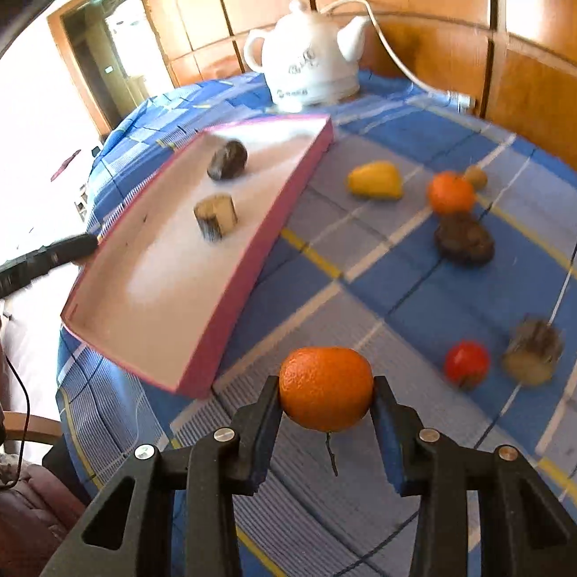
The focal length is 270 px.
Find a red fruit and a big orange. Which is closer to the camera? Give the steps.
Red fruit: at (468, 359), depth ≈ 12.8 cm
Big orange: at (325, 383), depth ≈ 10.2 cm
Comparison: 10.2 < 12.8
Closer: big orange
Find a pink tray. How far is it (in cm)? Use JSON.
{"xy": [160, 297], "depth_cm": 18.9}
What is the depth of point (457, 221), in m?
0.171
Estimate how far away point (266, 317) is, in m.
0.171
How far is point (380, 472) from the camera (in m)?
0.123
